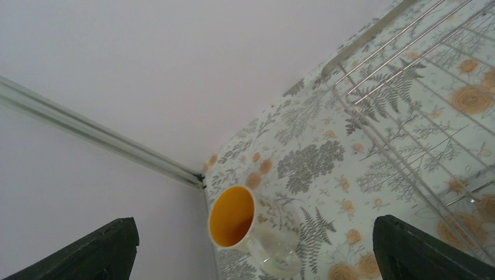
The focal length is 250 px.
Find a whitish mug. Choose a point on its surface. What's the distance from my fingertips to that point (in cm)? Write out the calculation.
Where the fingertips would meet: pixel (253, 230), depth ~ 9.5 cm
Whitish mug: pixel (253, 226), depth ~ 31.1 cm
Forward = object depth - fingertip depth = 31.1 - 9.5 = 21.6 cm
Right of the fingertips ~ 0.4 cm
Down from the fingertips ~ 7.2 cm
Total distance = sqrt(forward**2 + right**2 + down**2) = sqrt(21.6**2 + 0.4**2 + 7.2**2) = 22.8 cm
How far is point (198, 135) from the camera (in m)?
0.59
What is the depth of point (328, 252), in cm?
35.3
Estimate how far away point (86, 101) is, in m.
0.47
